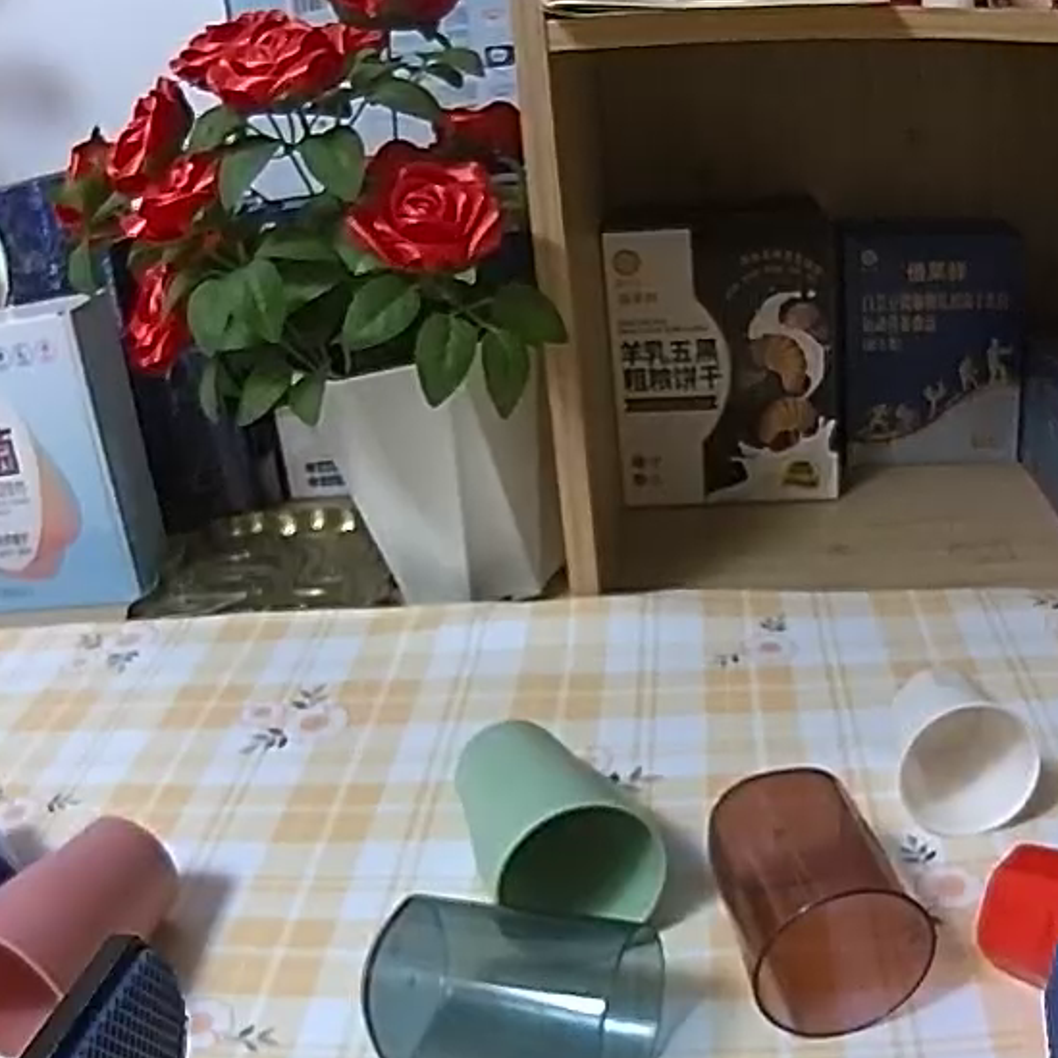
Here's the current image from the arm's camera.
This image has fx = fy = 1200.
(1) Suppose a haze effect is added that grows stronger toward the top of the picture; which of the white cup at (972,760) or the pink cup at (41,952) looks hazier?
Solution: the white cup
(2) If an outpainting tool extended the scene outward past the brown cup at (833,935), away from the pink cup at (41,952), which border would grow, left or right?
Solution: right
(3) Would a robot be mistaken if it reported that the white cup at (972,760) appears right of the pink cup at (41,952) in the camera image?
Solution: no
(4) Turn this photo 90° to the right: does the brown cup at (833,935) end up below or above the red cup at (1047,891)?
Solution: above
